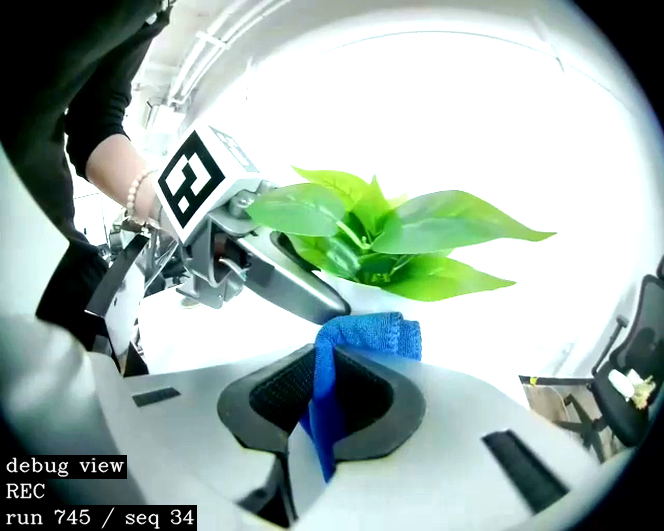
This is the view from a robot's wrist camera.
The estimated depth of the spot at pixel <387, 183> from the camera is 27.8 in.
